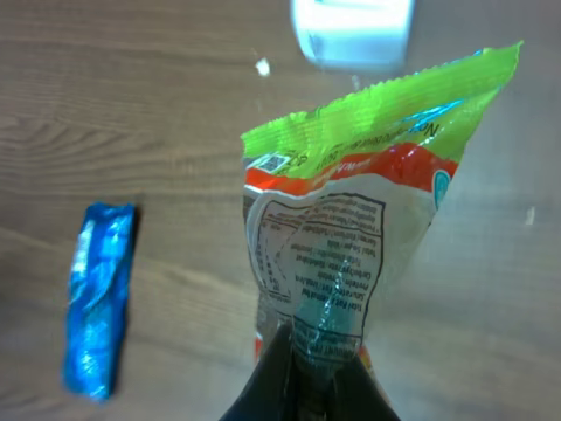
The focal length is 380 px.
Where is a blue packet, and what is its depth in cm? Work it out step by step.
Position in the image: (102, 259)
Opposite edges: (87, 396), (108, 205)
Apparent size = √((108 − 87)² + (396 − 205)²) = 192 px
Actual size ≈ 18.3 cm
Distance = focal length × actual size / apparent size = 380 × 18.3 / 192 = 36.2 cm
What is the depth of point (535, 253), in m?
0.309
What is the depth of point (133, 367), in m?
0.375
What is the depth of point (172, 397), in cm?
36.5
